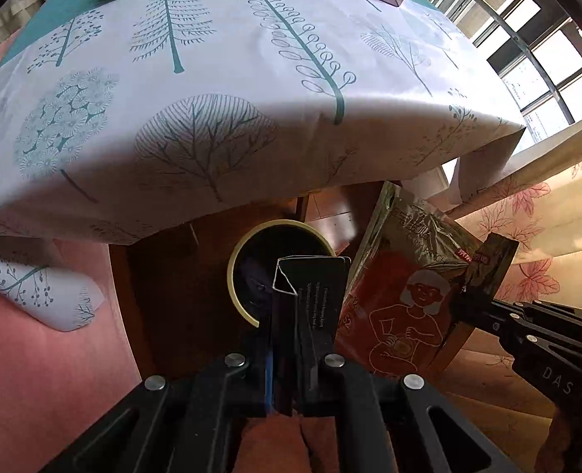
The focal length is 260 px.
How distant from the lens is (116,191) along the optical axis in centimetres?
13.1

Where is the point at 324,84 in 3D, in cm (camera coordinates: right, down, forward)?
(2.0, -8.7, 12.9)

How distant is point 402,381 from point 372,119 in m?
0.149

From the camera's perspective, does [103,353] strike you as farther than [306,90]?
Yes

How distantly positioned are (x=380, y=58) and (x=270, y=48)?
8.2 cm

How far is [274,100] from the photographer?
0.400ft

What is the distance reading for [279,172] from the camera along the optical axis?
19.7 centimetres

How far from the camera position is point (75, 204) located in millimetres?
119

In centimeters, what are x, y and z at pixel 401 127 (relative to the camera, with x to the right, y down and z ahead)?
(8.4, -8.3, 16.9)

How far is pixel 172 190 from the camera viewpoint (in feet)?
0.536

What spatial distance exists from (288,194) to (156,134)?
168mm

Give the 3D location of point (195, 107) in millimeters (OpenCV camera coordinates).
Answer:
(-47, -65, 110)

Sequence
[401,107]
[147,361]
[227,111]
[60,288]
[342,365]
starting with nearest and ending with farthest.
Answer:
1. [342,365]
2. [227,111]
3. [401,107]
4. [60,288]
5. [147,361]

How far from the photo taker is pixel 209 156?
13.9cm

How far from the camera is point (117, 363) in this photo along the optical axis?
304 mm

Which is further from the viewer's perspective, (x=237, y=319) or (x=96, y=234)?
(x=237, y=319)

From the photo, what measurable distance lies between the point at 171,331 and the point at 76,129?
697 mm

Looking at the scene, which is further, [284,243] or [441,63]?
[284,243]

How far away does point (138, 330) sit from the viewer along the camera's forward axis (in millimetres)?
480

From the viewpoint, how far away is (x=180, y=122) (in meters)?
0.110

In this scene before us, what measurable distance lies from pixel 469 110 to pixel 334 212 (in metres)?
0.684

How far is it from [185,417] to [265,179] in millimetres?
177

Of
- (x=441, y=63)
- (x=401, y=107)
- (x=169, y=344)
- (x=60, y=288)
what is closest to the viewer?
(x=401, y=107)
